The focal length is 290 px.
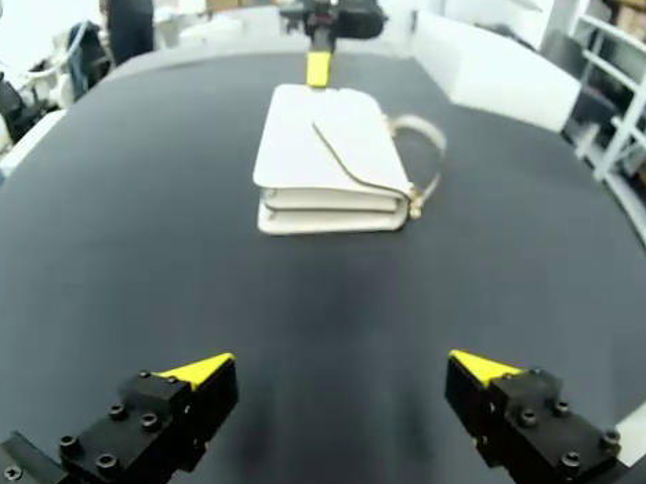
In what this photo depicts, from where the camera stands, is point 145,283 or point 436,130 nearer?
point 145,283

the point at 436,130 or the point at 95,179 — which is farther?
the point at 436,130

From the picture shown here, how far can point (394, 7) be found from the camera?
2.06 meters

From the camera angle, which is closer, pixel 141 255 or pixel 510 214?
pixel 141 255

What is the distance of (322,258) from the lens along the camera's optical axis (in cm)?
25.2

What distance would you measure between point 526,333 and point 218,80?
2.155ft

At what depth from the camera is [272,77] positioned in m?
0.52

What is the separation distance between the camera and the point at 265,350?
7.85 inches

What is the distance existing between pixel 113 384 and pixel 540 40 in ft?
12.59

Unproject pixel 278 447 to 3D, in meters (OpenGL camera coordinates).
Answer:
(-0.031, -0.133, -0.156)

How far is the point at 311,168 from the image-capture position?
233 millimetres

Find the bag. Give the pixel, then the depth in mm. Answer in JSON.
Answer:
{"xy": [326, 163], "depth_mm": 240}

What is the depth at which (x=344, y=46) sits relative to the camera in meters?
0.72

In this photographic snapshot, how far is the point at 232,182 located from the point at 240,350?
18.7cm

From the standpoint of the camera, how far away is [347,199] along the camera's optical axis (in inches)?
9.37

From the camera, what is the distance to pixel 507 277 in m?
0.24

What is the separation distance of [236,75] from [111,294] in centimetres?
51.1

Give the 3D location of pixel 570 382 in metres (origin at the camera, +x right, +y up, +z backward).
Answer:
(0.226, -0.129, -0.173)
